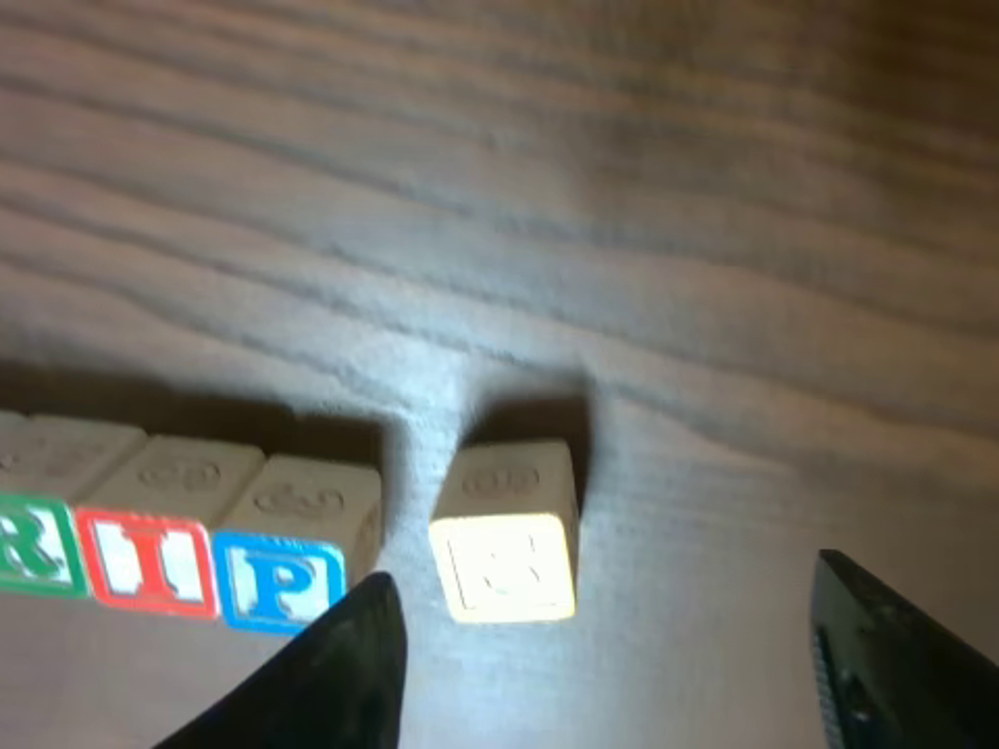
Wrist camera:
To line the gripper up with the green block at (9,533), it needs to move 13.2 cm to the left.
Along the tool axis, the green block at (9,533) sits beyond the tool tip by 5.0 cm.
